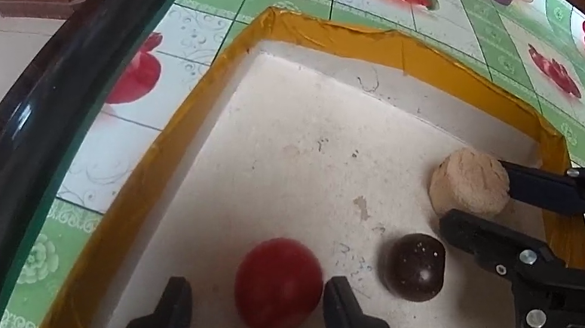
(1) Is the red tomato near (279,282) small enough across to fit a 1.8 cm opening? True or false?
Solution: false
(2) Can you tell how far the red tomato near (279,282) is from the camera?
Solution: 11.2 cm
